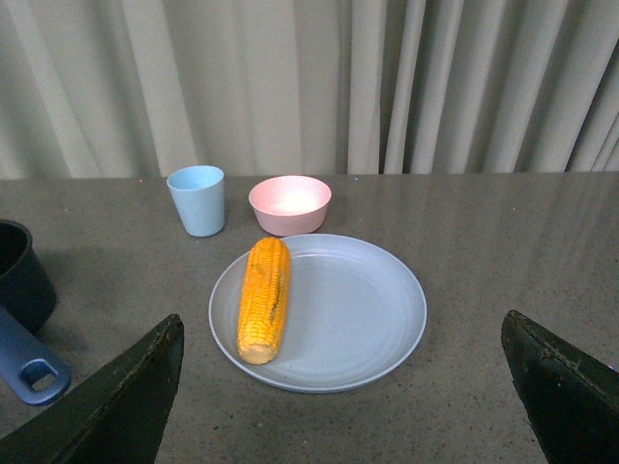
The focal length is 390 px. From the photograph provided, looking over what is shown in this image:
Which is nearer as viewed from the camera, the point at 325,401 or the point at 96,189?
the point at 325,401

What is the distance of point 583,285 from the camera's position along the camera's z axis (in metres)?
0.46

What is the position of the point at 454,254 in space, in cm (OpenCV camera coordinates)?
(19.0, 2.4, 50.7)

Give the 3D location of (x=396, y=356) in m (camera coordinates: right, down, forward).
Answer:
(0.079, 0.110, 0.354)

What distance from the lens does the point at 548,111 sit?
0.66m

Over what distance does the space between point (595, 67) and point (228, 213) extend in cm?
60.9

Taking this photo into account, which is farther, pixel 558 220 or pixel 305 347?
pixel 558 220

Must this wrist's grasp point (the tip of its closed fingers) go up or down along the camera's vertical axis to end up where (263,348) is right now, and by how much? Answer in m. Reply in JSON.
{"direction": "down", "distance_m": 0.078}

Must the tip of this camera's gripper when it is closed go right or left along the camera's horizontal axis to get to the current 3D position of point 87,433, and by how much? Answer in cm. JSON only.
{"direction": "left", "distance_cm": 4.4}

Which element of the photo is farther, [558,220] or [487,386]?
[558,220]

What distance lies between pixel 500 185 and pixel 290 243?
1.378 ft

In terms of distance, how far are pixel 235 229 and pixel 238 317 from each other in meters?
0.21

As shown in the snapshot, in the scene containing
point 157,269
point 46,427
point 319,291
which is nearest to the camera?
point 46,427

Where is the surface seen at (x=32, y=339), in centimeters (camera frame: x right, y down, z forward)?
(-20.5, 7.6, 28.1)

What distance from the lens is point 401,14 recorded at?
1.875ft

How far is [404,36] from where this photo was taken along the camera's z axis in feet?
1.90

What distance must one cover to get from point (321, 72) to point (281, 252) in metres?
0.35

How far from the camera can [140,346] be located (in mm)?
83

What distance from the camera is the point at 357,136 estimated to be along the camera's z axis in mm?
677

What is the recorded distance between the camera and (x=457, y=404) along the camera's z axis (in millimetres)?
329

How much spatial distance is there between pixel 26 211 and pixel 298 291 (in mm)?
488

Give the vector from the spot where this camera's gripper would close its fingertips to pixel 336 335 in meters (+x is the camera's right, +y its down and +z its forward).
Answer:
(0.019, 0.077, 0.287)

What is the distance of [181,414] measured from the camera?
32.4 centimetres

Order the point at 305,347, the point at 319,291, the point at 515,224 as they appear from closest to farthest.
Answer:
the point at 305,347 < the point at 319,291 < the point at 515,224

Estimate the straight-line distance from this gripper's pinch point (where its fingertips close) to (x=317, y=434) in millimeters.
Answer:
250

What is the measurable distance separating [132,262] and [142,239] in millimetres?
54

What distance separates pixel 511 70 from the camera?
0.63m
